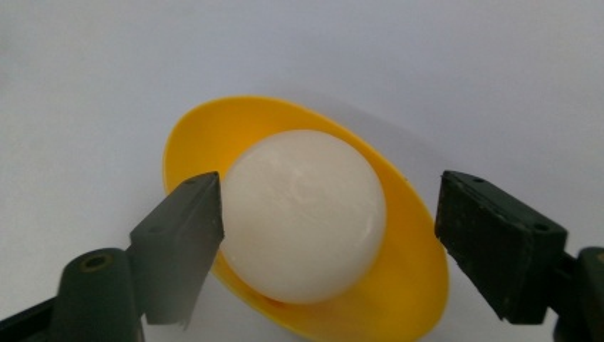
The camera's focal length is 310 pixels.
Is a small orange bowl visible? yes
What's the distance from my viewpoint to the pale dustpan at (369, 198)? not in frame
